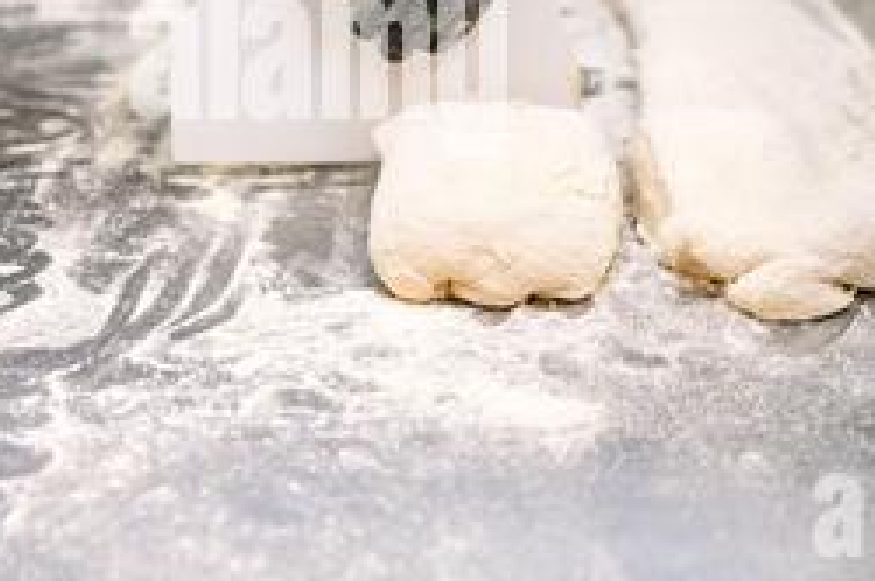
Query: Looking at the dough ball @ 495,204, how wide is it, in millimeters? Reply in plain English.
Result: The dough ball @ 495,204 has a width of 109 mm.
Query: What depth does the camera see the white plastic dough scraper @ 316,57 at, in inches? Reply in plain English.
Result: Seen from the camera, the white plastic dough scraper @ 316,57 lies at a depth of 48.0 in.
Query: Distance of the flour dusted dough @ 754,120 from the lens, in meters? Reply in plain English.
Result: The distance between the lens and the flour dusted dough @ 754,120 is 1.154 m.
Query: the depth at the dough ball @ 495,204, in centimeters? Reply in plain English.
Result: From the lens, the dough ball @ 495,204 is about 108.4 cm away.
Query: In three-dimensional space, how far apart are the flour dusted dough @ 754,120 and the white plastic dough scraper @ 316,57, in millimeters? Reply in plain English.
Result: Between the flour dusted dough @ 754,120 and the white plastic dough scraper @ 316,57, the distance is 219 mm.
